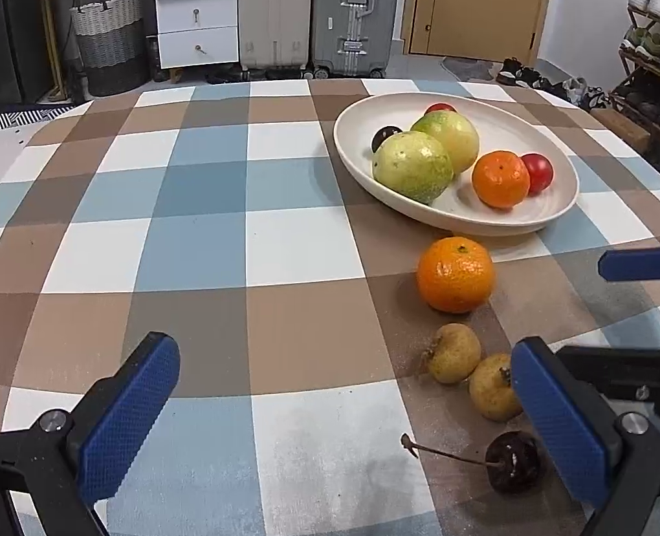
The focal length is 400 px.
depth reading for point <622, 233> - 258 mm
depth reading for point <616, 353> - 109 mm
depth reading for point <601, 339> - 190 mm
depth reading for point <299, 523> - 130 mm
